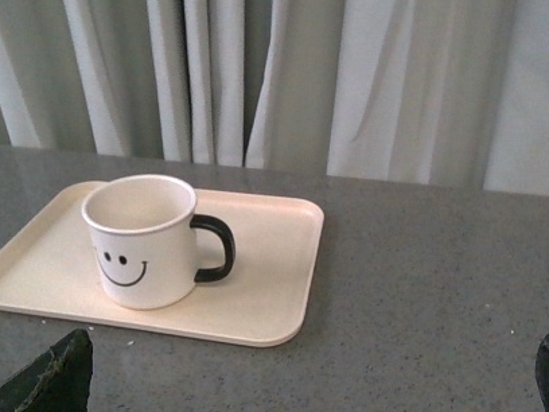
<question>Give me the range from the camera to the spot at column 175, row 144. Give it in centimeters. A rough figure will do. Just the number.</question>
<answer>69</answer>
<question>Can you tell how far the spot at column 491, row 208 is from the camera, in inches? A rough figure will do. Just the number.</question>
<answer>24</answer>
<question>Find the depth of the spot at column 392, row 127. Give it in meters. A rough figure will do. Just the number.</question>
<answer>0.62</answer>
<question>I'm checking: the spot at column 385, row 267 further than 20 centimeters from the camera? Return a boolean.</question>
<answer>True</answer>
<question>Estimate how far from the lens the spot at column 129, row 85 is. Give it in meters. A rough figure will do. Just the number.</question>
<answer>0.69</answer>
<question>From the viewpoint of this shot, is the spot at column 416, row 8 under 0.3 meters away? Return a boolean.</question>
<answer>False</answer>
